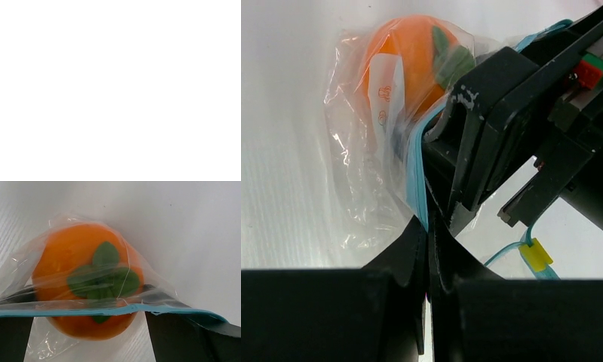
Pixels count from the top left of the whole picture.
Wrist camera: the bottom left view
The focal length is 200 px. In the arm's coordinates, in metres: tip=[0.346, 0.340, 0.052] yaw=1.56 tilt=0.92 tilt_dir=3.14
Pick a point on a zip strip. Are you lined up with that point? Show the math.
Zip strip: pixel (84, 310)
Spot straight below the gripper: (89, 289)
Error right in the image ≈ -0.002 m
Error up in the image ≈ -0.009 m
Image right, in the arm's axes = (cos(yaw), sin(yaw)) = (cos(1.56), sin(1.56)) = (0.011, 1.000)
Image up, in the arm's axes = (-sin(yaw), cos(yaw)) = (-1.000, 0.011)
Move = error right * image right + error up * image up = -0.002 * (0.011, 1.000) + (-0.009) * (-1.000, 0.011) = (0.009, -0.002) m
Target = tip + move = (0.346, 0.340) + (0.009, -0.002) = (0.355, 0.338) m
Distance to move = sqrt(0.009^2 + (-0.002)^2) = 0.009 m
Lined up (within 0.02 m)? 0.009 < 0.02, so yes
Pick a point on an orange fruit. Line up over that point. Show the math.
Orange fruit: pixel (69, 255)
Spot straight below the gripper: (89, 289)
Error right in the image ≈ -0.013 m
Error up in the image ≈ 0.023 m
Image right, in the arm's axes = (cos(yaw), sin(yaw)) = (cos(1.56), sin(1.56)) = (0.011, 1.000)
Image up, in the arm's axes = (-sin(yaw), cos(yaw)) = (-1.000, 0.011)
Move = error right * image right + error up * image up = -0.013 * (0.011, 1.000) + 0.023 * (-1.000, 0.011) = (-0.023, -0.013) m
Target = tip + move = (0.346, 0.340) + (-0.023, -0.013) = (0.323, 0.327) m
Distance to move = sqrt((-0.023)^2 + (-0.013)^2) = 0.026 m
Already lined up (within 0.02 m)? 0.026 >= 0.02, so no
